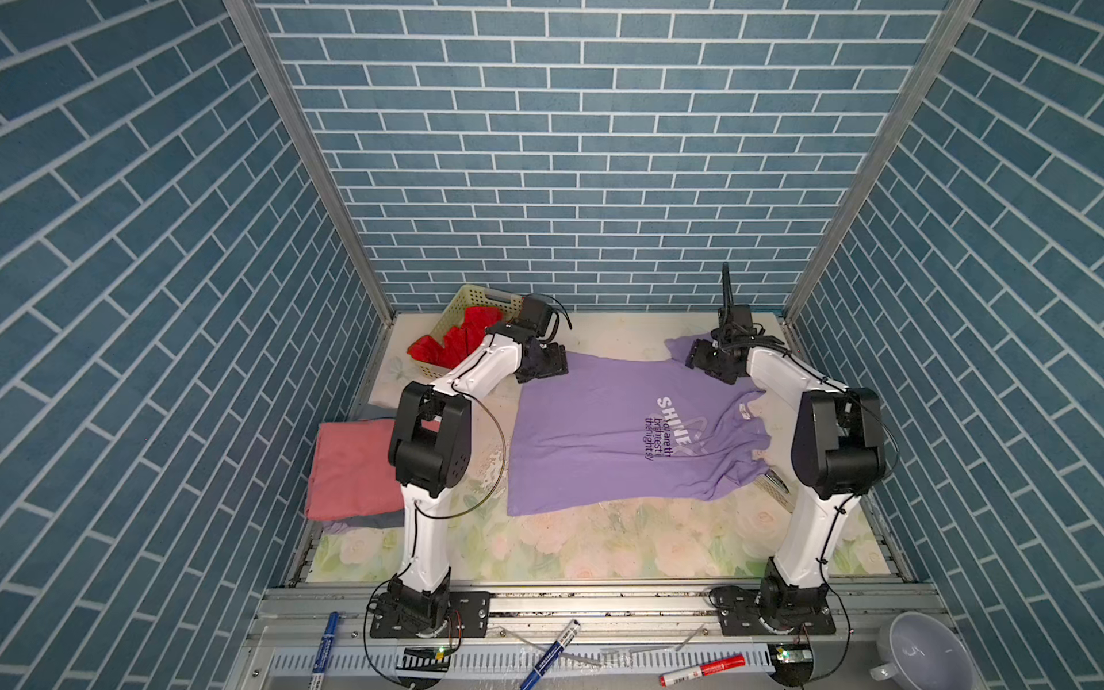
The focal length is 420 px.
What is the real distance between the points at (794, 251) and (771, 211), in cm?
15.9
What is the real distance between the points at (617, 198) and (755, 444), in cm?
64.9
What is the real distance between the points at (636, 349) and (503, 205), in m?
0.500
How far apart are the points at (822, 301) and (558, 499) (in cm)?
87.2
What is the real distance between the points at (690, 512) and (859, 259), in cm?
70.7
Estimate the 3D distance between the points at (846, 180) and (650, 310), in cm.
56.8
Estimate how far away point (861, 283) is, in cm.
98.0
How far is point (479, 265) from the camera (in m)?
1.148
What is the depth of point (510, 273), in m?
1.173
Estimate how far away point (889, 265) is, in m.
0.888
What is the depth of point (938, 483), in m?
0.771
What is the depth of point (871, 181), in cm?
94.2
